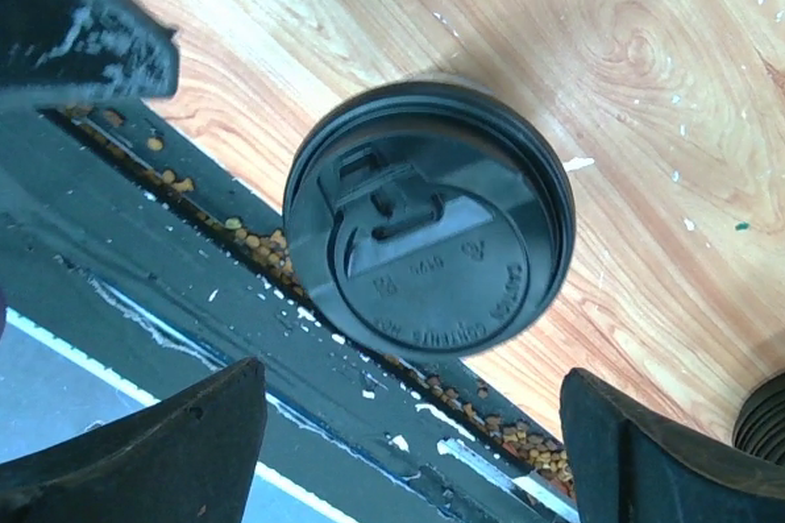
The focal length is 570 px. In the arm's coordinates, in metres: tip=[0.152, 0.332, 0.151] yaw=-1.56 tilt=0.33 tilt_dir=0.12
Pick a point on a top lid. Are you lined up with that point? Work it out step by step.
Top lid: pixel (430, 223)
Spot straight below the gripper: (420, 305)
Gap right in the image ≈ 0.004 m
Gap up in the image ≈ 0.028 m
Image right, in the arm's axes = (cos(yaw), sin(yaw)) = (cos(-1.56), sin(-1.56)) = (0.011, -1.000)
Image up, in the arm's axes = (-sin(yaw), cos(yaw)) = (1.000, 0.011)
Move = gap right × image right + gap up × image up = 0.004 × (0.011, -1.000) + 0.028 × (1.000, 0.011) = (0.028, -0.004) m
Goal = tip + move = (0.152, 0.332) + (0.028, -0.004) = (0.180, 0.328) m
Distance to move = √(0.028² + (-0.004)²) = 0.028 m
Lined up (within 0.02 m)? 0.028 ≥ 0.02, so no
